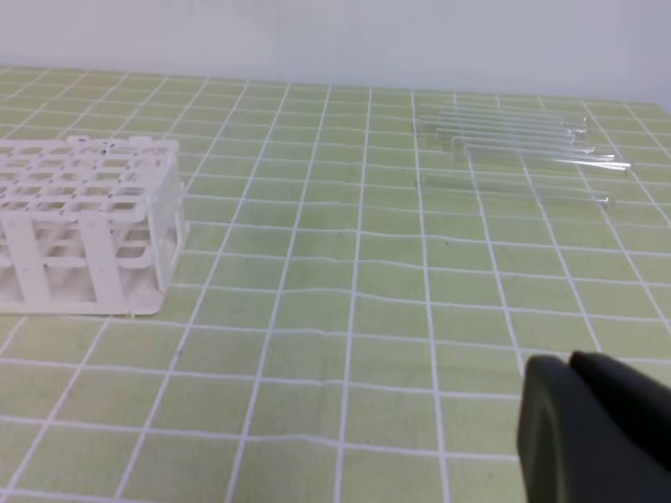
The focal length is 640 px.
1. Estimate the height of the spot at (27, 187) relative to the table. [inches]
2.4 inches
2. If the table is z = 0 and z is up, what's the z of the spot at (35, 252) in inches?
1.7 inches
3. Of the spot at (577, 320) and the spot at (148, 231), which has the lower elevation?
the spot at (577, 320)
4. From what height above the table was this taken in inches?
9.2 inches
